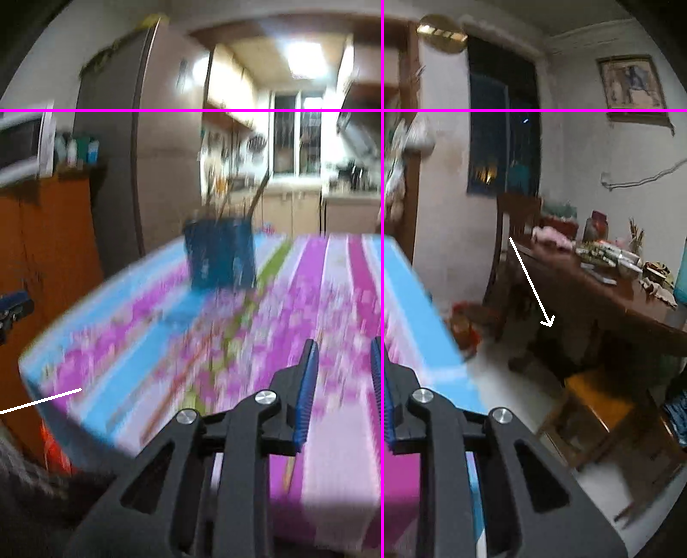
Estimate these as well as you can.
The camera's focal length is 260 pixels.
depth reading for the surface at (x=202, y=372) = 0.27 m
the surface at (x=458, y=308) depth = 1.72 m
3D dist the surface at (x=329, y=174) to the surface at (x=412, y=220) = 2.33 m
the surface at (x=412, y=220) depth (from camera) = 1.63 m
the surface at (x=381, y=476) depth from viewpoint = 0.17 m
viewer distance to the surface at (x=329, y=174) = 3.54 m
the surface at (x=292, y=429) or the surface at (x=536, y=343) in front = the surface at (x=292, y=429)
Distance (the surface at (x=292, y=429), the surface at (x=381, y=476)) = 0.16 m
